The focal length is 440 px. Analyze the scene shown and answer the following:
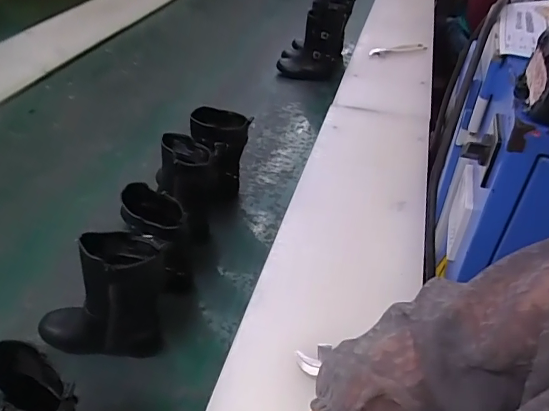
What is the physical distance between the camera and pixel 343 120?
1.078 m

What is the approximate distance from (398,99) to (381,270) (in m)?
0.562

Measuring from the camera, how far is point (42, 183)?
36.03 inches

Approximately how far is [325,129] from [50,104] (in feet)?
2.479

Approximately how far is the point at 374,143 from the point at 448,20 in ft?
4.762

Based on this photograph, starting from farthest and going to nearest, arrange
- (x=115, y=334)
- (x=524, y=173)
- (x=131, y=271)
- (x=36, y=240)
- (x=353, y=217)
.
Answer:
(x=353, y=217) → (x=36, y=240) → (x=115, y=334) → (x=131, y=271) → (x=524, y=173)

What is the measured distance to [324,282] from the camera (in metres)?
0.943

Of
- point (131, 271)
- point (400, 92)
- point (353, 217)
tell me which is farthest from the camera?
point (400, 92)

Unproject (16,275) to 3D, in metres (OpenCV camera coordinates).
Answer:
(-0.414, 0.112, 0.722)

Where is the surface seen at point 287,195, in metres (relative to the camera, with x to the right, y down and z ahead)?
(0.028, -0.022, 0.930)

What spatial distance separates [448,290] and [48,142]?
38.36 inches

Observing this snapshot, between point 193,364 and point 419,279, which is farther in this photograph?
point 419,279

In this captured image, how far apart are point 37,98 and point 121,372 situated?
0.944 meters

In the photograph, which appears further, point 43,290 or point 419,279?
point 419,279

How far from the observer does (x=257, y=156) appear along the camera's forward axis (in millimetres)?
1048

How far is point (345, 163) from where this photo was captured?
3.277ft

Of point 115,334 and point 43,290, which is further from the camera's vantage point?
point 43,290

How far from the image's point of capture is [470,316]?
331 millimetres

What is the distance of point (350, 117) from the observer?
1099mm

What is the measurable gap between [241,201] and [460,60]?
1.658 ft

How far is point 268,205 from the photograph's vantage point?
0.902 meters

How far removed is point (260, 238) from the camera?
33.38 inches

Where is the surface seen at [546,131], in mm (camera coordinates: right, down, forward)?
(248, -67, 400)
